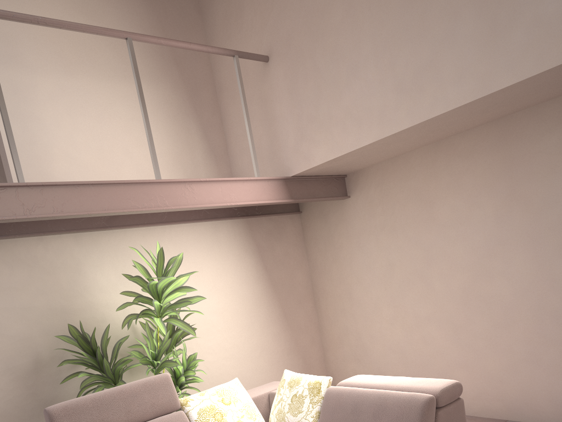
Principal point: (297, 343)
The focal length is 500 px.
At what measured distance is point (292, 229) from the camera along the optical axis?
16.9 feet

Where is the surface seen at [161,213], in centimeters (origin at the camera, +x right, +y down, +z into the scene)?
(-115, -110, 420)

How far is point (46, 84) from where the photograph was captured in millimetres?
3737

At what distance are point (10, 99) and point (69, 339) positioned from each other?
1783 millimetres

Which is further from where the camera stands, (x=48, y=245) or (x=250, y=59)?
(x=250, y=59)

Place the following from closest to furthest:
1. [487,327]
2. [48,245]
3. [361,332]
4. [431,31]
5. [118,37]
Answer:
1. [431,31]
2. [118,37]
3. [48,245]
4. [487,327]
5. [361,332]

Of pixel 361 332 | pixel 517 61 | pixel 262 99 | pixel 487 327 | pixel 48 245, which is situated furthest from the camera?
pixel 361 332

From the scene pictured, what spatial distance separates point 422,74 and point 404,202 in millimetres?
1220

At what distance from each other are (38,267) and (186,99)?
206 centimetres

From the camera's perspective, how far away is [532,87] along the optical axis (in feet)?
9.37

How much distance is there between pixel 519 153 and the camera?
3428 millimetres

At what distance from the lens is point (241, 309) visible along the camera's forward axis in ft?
15.5

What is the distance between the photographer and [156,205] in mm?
3444

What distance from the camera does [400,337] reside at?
15.0 feet

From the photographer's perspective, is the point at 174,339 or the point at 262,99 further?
the point at 262,99

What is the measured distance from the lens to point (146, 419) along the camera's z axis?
10.3ft

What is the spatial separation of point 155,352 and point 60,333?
0.89 meters

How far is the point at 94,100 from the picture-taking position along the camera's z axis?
396 centimetres

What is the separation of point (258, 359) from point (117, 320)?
4.66 ft

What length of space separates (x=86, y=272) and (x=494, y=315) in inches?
124

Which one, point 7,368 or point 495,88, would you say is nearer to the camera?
point 495,88

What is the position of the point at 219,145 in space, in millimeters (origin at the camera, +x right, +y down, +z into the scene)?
(-742, -1875, 4699)

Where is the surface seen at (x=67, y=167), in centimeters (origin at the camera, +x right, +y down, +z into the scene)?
(-178, -136, 383)
